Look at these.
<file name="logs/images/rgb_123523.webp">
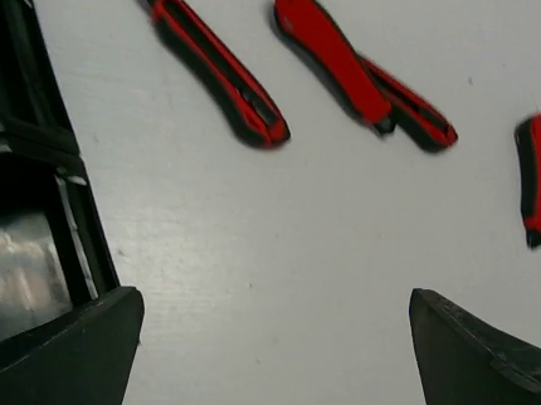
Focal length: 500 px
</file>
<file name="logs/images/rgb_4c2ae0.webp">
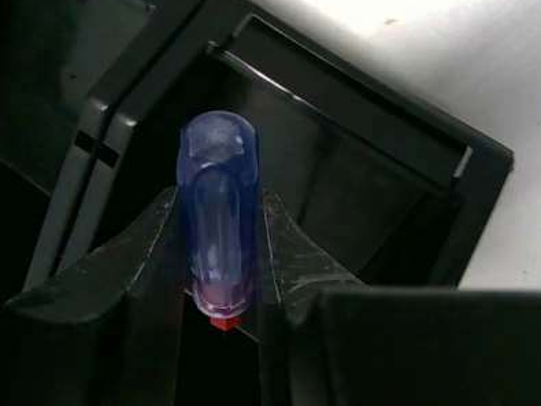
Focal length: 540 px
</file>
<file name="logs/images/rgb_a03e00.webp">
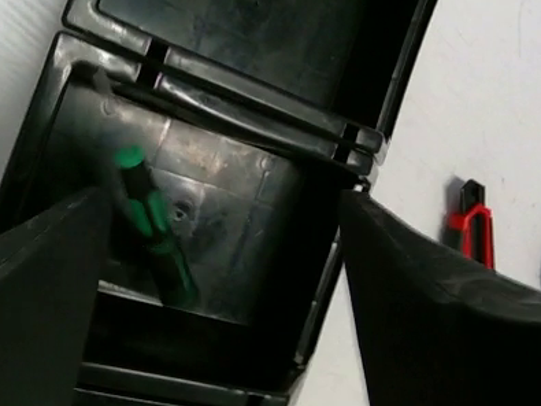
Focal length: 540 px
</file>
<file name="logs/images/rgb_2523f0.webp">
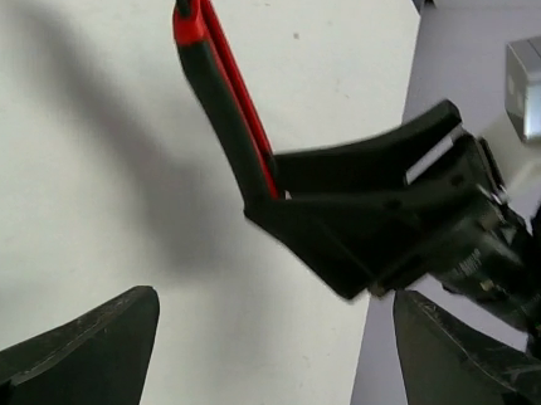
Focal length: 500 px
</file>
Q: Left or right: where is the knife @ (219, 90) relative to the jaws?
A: left
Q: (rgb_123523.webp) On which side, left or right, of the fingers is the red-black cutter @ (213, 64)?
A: left
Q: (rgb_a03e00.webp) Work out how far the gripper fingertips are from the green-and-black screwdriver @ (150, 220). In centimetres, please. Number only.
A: 9.1
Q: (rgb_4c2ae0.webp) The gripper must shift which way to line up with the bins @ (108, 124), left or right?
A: left
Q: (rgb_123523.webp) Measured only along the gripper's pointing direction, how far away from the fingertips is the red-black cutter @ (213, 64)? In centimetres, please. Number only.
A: 26.2
